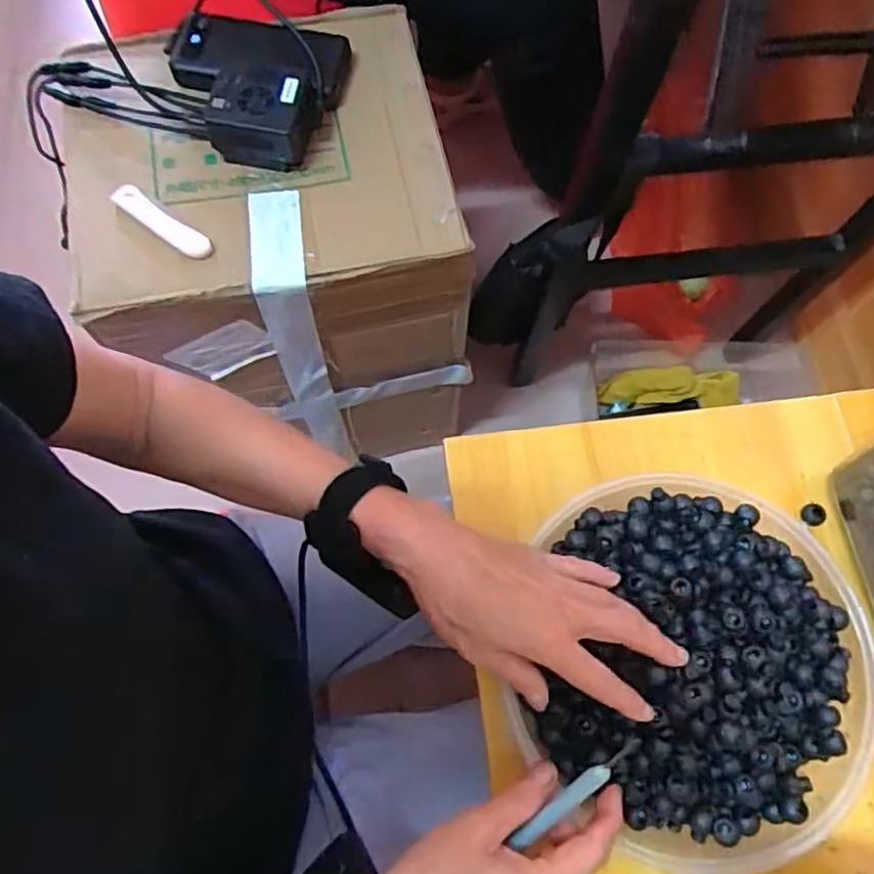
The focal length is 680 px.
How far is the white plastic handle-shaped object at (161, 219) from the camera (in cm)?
57.2
